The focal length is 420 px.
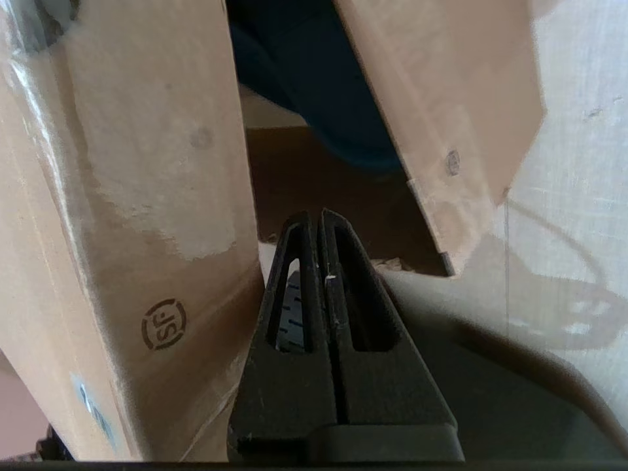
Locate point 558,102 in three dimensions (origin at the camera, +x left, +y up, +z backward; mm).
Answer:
(-123, 67, -222)

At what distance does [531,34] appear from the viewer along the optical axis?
0.696 feet

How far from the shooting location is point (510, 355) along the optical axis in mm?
429

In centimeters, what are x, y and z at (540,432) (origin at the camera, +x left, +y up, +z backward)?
(-20.8, -18.2, -40.4)

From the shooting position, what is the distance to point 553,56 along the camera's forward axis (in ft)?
0.69

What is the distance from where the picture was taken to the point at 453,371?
0.45 meters

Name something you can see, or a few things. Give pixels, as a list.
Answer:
- dark slipper [311,79]

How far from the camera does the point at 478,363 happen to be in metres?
0.45

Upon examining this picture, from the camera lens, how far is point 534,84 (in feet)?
0.72

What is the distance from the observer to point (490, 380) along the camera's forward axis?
44.2 cm

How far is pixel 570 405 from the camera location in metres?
0.42

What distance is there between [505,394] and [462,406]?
0.05m
